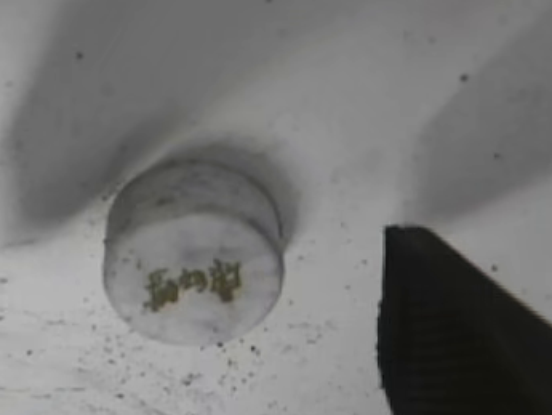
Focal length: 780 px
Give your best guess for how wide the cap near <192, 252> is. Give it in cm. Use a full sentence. A grasp on the cap near <192, 252> requires a jaw opening of about 2.7cm.
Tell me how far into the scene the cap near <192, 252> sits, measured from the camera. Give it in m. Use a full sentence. The distance between the lens and the cap near <192, 252> is 0.118m.
